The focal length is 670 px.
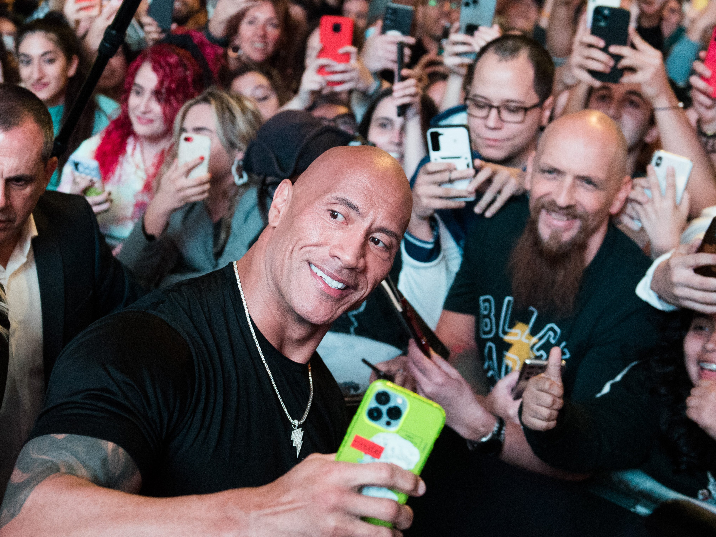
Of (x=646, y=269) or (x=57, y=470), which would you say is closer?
(x=57, y=470)

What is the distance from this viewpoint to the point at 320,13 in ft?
16.5

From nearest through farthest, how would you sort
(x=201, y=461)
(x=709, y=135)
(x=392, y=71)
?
(x=201, y=461), (x=709, y=135), (x=392, y=71)

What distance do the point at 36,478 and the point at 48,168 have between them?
52.0 inches

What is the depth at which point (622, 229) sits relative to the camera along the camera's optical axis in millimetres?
2929

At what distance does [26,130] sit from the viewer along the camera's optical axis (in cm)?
191

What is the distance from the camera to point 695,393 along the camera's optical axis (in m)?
1.90

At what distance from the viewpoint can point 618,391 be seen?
2.19 metres

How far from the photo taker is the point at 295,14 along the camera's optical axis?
471 cm

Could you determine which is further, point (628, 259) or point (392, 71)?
point (392, 71)

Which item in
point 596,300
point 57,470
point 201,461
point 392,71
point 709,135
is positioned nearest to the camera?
point 57,470

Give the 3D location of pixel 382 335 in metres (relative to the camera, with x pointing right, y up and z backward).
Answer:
(0.09, -0.25, -2.48)

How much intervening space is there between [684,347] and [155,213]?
217 centimetres

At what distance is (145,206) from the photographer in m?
3.39

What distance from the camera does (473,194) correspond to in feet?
8.93

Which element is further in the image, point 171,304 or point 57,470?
point 171,304

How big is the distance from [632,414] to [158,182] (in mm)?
2334

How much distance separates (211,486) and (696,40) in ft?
13.0

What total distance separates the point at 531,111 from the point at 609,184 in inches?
26.1

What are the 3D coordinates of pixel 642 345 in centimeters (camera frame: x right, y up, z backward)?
(97, -26, -229)

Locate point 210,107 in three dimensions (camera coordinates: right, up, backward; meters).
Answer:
(-0.73, 0.79, -3.30)

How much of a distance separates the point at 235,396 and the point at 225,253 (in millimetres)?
1843

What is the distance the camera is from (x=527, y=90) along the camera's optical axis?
117 inches
